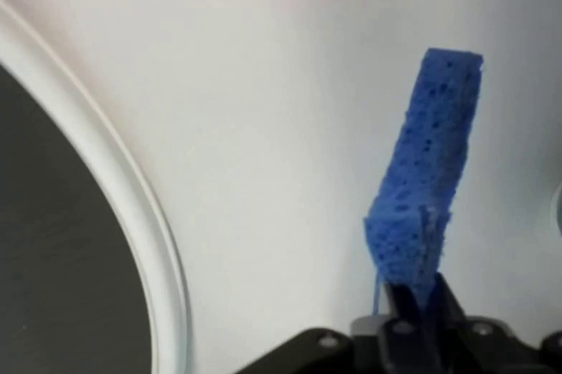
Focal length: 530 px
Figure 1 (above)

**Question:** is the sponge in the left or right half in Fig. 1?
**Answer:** right

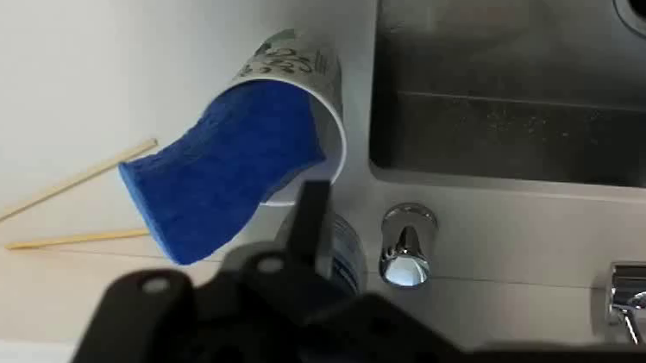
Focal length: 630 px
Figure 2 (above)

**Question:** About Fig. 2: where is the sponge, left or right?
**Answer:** left

